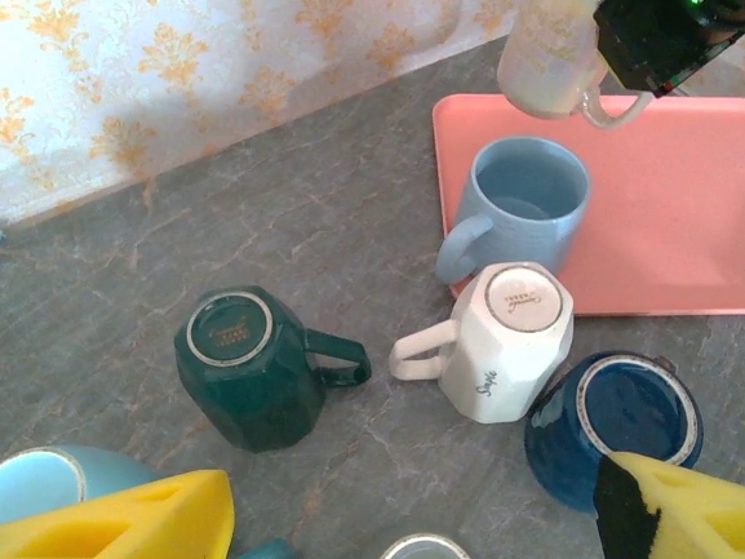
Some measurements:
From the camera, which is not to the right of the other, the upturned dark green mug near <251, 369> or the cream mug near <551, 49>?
the upturned dark green mug

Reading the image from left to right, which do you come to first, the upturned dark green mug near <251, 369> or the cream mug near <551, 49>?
the upturned dark green mug

